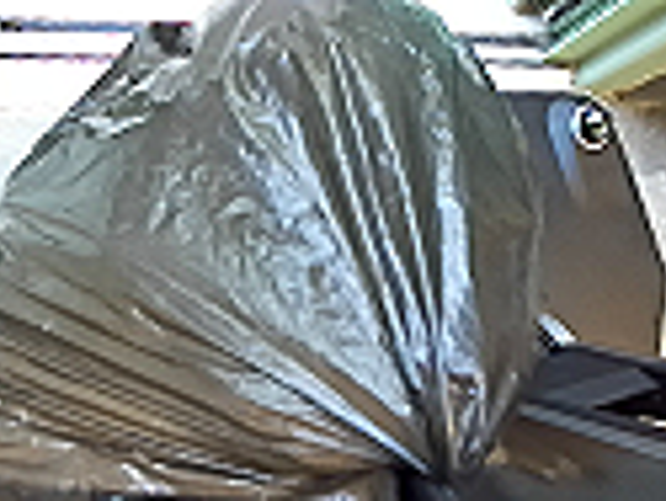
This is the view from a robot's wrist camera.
lens-to-dark trash bag at pixel (x=274, y=215) distance: 140 millimeters
lens-to-point (x=535, y=103) distance: 586 millimeters
lens-to-point (x=412, y=199) distance: 140 millimeters
lens-to-point (x=317, y=119) distance: 148 millimeters
lens-to-point (x=242, y=119) distance: 153 millimeters
lens-to-point (x=434, y=306) distance: 128 millimeters
distance camera to point (x=391, y=381): 123 millimeters
